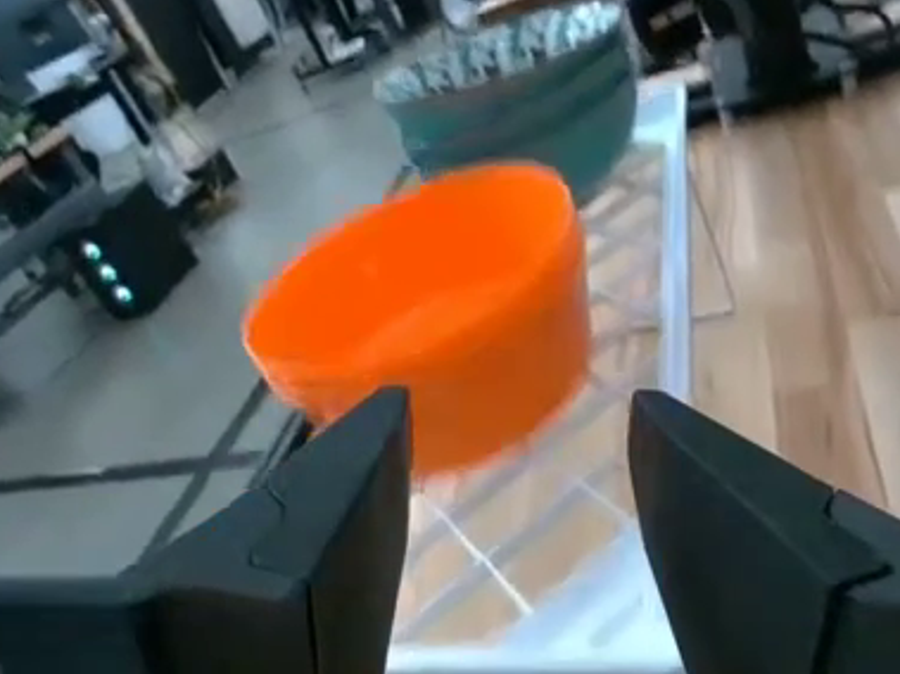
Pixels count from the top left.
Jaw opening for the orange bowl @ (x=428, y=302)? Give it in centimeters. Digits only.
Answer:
10
